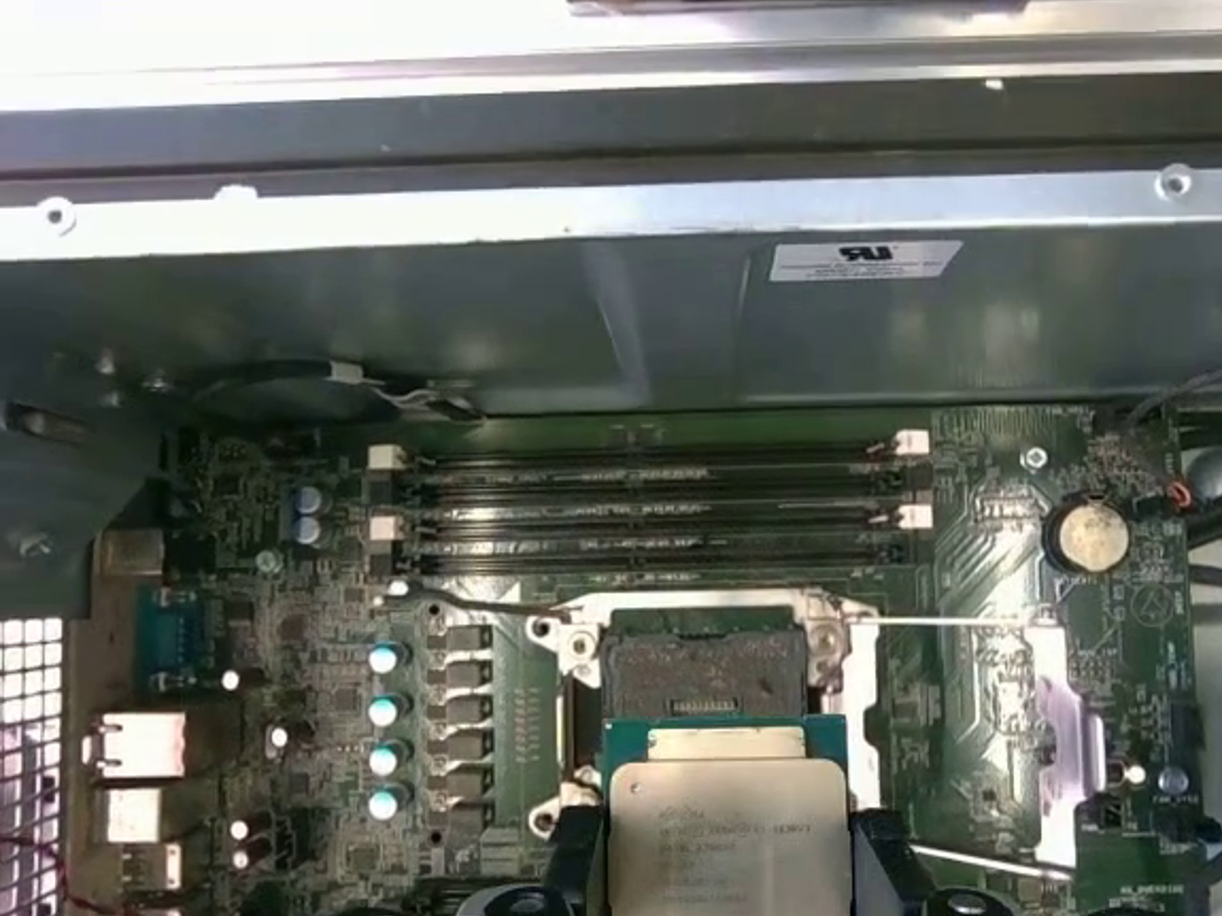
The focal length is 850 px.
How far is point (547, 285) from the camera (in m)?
0.147
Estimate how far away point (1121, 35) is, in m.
0.101
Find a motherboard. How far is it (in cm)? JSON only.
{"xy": [421, 613], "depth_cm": 24.8}
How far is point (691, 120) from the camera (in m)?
0.102
